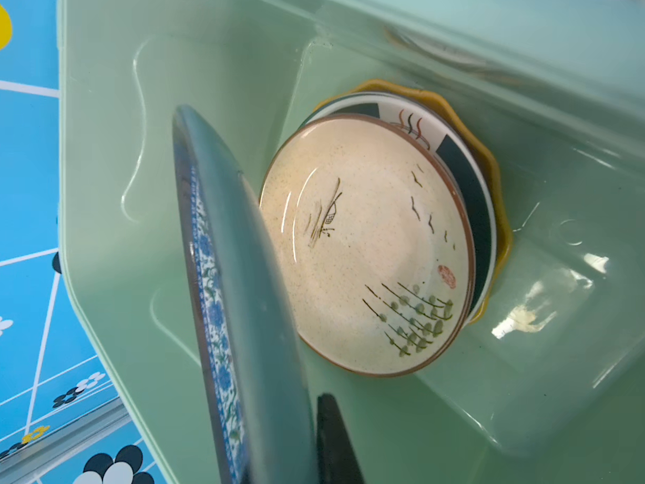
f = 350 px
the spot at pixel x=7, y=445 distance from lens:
20 inches.
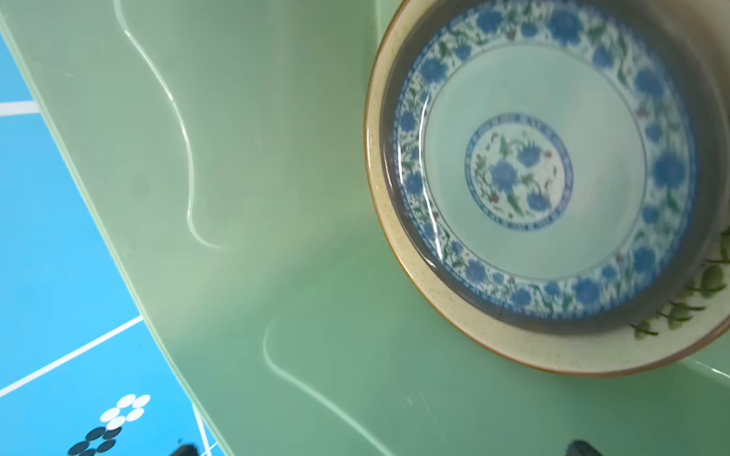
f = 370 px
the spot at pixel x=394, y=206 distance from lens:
9 inches.
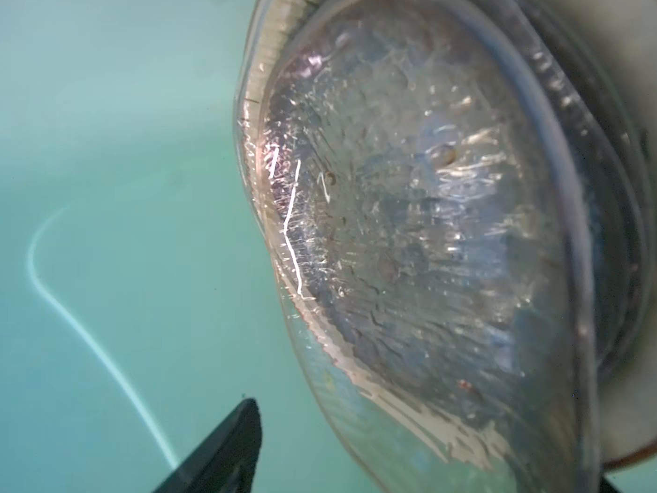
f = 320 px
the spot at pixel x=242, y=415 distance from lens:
3 inches.
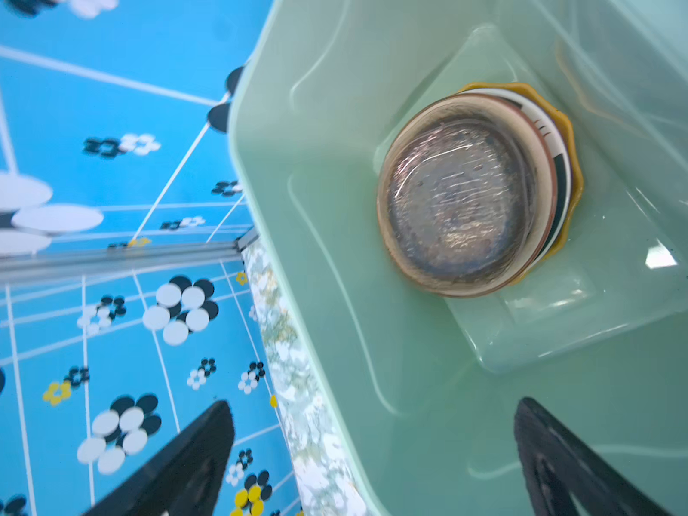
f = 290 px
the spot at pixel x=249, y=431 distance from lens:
28 inches.
